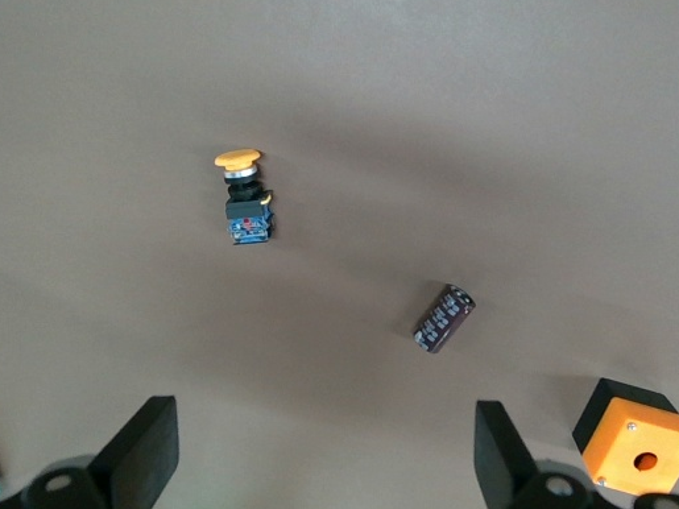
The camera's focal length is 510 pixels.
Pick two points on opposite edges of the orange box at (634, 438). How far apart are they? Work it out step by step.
Real span ~ 10.5 cm
Edge pixels: (610, 488), (658, 393)
Apparent span = sqrt((658 - 610)**2 + (488 - 393)**2) = 106 px
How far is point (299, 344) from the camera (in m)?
0.520
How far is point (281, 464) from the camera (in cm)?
57.2
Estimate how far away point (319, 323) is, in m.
0.510
